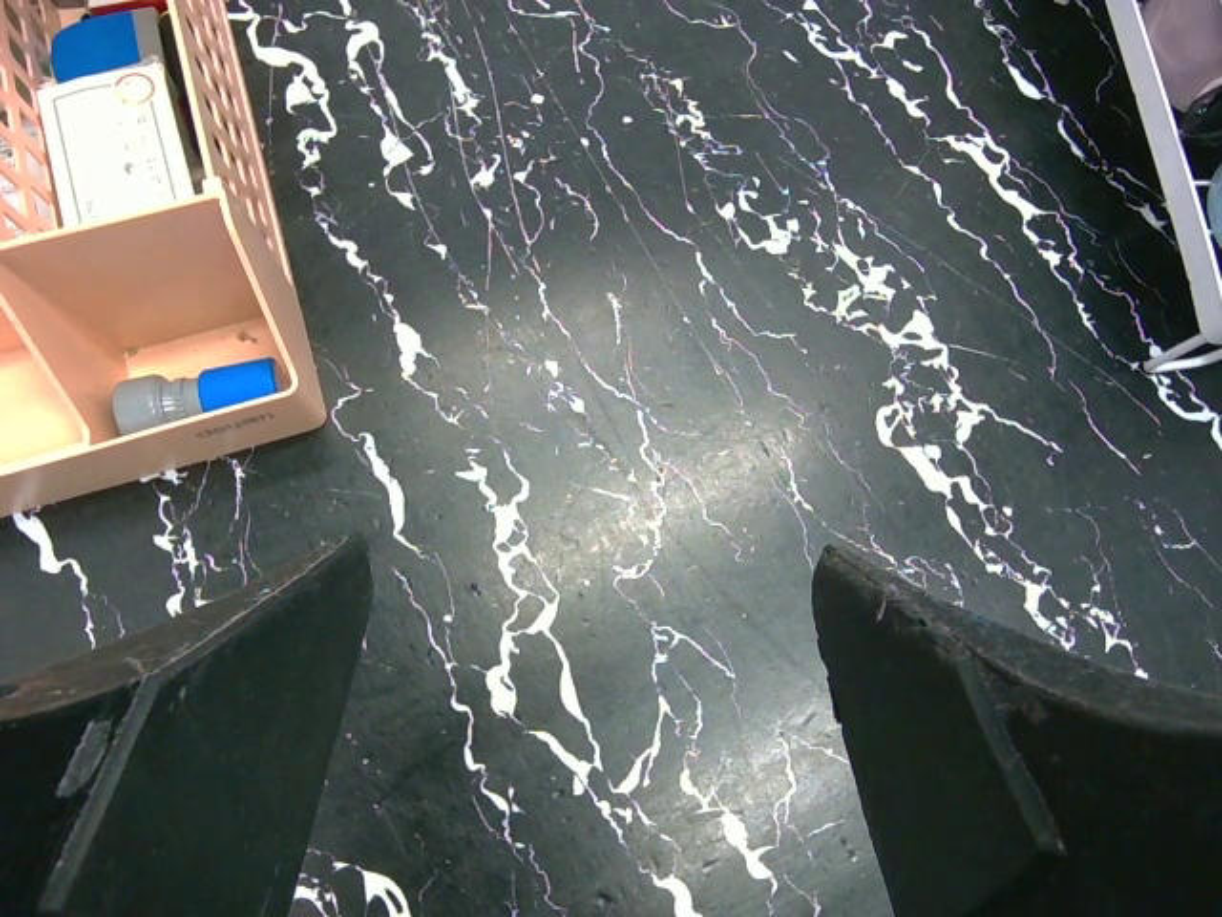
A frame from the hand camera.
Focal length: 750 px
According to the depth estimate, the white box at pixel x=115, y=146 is 12.9 inches from the camera.
